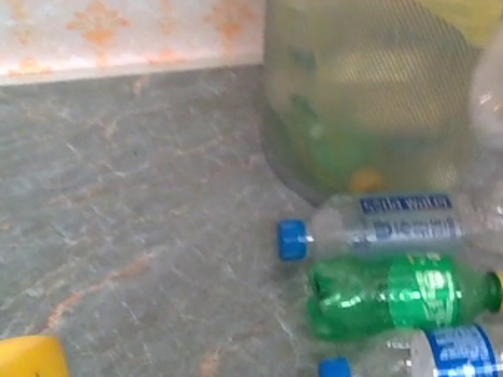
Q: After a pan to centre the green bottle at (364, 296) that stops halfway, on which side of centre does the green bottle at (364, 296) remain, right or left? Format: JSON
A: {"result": "right"}
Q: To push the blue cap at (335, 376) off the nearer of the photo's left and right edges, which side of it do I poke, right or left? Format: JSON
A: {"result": "left"}
